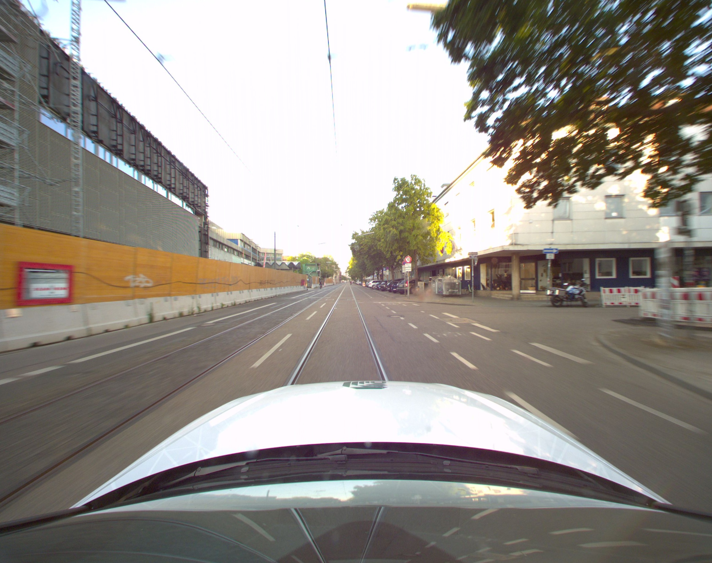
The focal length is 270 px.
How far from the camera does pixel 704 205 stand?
17601mm

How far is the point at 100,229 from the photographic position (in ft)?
78.4

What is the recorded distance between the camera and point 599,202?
17.3 metres

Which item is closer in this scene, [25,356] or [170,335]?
[25,356]

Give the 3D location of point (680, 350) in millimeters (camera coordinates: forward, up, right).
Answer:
(5109, -1337, 6131)

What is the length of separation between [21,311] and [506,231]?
22.5 m

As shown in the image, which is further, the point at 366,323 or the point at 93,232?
the point at 93,232

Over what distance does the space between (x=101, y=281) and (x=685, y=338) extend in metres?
16.4

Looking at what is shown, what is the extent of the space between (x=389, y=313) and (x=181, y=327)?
8265 millimetres

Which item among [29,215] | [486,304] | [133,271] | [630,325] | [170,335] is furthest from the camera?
[29,215]

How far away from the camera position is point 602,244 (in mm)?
15807

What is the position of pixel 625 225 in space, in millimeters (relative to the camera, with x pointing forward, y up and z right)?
(17144, 3477, 16989)

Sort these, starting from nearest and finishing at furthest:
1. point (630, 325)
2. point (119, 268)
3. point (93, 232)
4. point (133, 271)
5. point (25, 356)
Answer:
point (25, 356) → point (630, 325) → point (119, 268) → point (133, 271) → point (93, 232)

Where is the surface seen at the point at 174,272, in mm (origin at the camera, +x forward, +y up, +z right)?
(12565, 337, -8799)

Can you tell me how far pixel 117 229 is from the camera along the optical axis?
1026 inches

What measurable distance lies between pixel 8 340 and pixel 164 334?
3.02m

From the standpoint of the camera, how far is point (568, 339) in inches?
261

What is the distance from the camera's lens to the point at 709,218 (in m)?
16.8

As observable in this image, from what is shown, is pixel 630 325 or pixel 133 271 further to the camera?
pixel 133 271

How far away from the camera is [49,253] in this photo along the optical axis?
7.33 meters

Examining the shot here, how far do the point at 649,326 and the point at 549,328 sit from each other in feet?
10.6

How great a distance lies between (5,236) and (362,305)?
44.4 ft

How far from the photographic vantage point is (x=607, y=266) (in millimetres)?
19371
